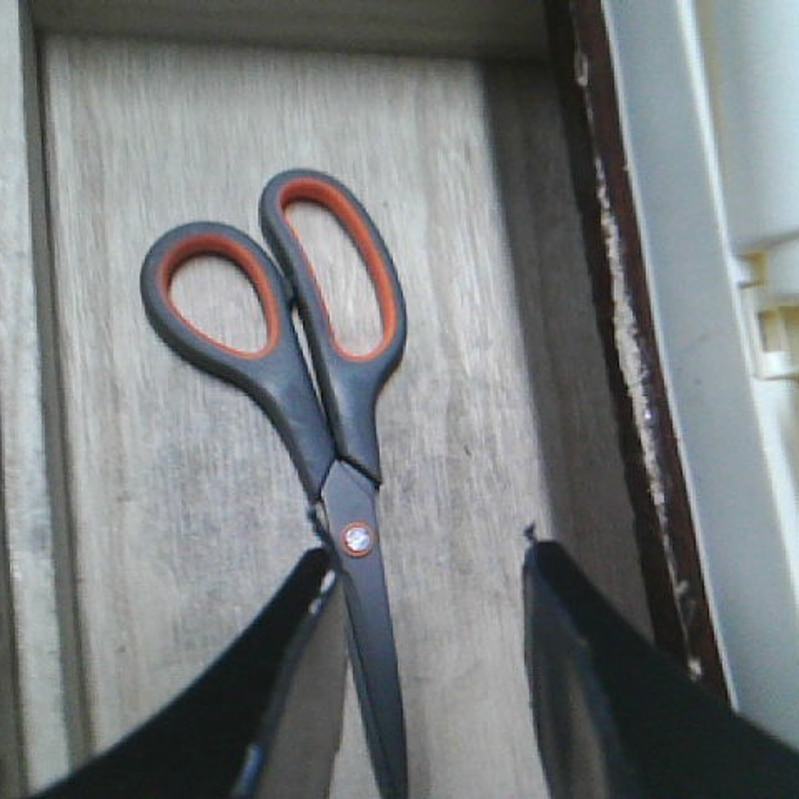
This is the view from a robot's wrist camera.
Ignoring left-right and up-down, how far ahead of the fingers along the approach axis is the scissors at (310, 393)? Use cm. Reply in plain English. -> Approximately 13.1cm.
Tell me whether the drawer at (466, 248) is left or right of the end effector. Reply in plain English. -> Right, that's it.
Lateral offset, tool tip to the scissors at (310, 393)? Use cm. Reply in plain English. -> About 3.8cm left.
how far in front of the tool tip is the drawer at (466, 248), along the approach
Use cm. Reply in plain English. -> Something like 18.2cm.
